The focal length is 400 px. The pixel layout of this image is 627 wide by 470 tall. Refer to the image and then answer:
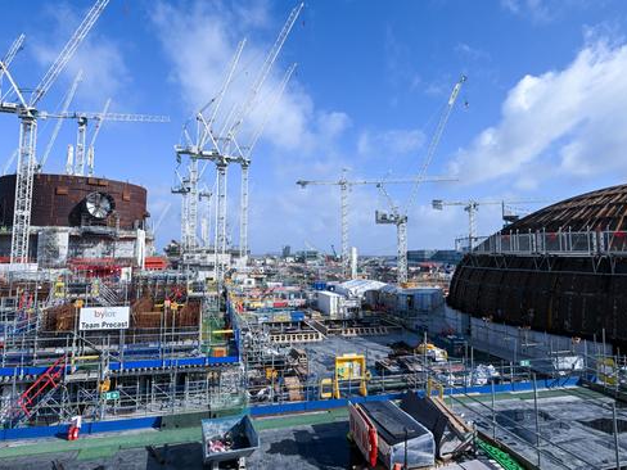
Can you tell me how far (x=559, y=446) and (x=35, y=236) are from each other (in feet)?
298

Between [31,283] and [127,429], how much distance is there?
42.8m

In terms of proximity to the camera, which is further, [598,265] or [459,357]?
[459,357]

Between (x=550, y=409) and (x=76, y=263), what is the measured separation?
7539cm

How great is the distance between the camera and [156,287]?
1945 inches

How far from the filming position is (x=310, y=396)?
70.7 ft

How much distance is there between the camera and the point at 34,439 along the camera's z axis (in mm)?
15177

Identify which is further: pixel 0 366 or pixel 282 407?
pixel 0 366

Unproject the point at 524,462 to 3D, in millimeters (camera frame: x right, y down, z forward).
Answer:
(6350, 6861, 12163)

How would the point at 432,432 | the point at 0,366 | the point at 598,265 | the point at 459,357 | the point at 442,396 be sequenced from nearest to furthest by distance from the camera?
1. the point at 432,432
2. the point at 442,396
3. the point at 0,366
4. the point at 598,265
5. the point at 459,357

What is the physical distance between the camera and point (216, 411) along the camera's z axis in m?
17.4

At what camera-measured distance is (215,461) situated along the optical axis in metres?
12.0

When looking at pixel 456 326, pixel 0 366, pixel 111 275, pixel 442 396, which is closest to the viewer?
pixel 442 396

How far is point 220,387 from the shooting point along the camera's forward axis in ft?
76.3

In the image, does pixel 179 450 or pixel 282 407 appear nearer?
pixel 179 450

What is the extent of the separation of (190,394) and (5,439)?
9.09 meters

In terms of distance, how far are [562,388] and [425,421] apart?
11.5m

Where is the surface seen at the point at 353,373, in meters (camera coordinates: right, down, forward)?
(2.40, 8.20, 23.93)

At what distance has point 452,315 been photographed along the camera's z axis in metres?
44.7

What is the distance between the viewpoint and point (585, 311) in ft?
96.3

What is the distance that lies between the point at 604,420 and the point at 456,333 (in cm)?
2739

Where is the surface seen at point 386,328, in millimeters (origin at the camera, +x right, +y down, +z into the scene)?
(8729, 11241, 48614)

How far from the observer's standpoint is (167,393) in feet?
73.6
